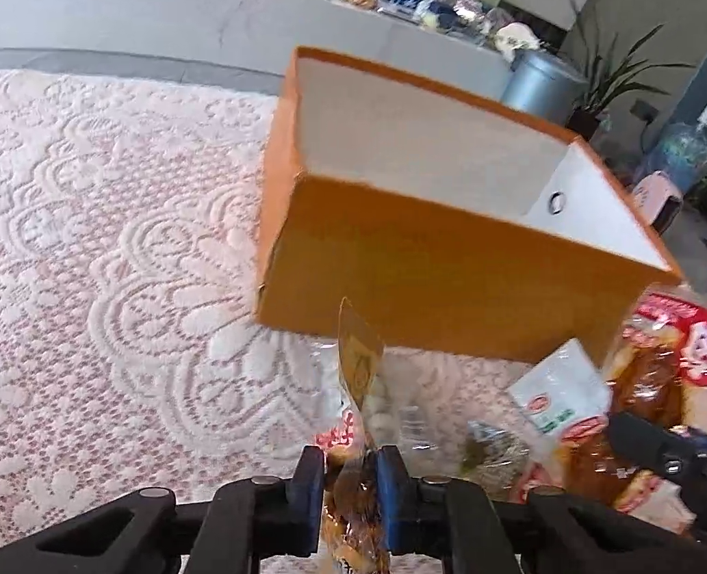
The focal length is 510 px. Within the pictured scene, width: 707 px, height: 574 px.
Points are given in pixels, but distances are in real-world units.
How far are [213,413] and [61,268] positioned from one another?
14.4cm

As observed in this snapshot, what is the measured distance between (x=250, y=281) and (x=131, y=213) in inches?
4.28

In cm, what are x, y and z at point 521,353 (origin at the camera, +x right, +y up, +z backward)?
(12.4, -4.7, -36.1)

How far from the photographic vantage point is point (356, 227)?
0.868 ft

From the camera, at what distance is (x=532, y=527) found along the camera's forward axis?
0.084 meters

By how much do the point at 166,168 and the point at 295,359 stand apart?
21.2cm

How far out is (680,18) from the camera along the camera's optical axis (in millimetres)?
1719

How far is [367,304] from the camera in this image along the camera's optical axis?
307mm

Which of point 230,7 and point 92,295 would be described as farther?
point 230,7

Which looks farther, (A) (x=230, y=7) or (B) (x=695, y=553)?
(A) (x=230, y=7)

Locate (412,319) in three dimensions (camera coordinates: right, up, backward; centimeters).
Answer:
(3.7, -2.0, -32.1)

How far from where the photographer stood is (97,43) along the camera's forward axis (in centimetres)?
141.5

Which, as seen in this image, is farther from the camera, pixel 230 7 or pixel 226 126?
pixel 230 7

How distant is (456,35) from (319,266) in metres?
1.622

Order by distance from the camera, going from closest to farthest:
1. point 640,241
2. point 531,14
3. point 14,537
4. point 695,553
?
point 695,553, point 14,537, point 640,241, point 531,14

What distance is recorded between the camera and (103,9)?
1.338 m

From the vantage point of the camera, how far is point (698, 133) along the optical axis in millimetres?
1956

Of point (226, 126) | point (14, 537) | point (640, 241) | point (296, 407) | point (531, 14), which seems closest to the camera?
point (14, 537)

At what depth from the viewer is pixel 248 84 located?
1.518m

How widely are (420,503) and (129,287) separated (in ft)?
0.860

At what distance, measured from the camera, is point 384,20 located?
1519 millimetres

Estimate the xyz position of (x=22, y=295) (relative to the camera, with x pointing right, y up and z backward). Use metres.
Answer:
(-0.204, -0.001, -0.269)

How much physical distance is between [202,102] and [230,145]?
0.092 metres
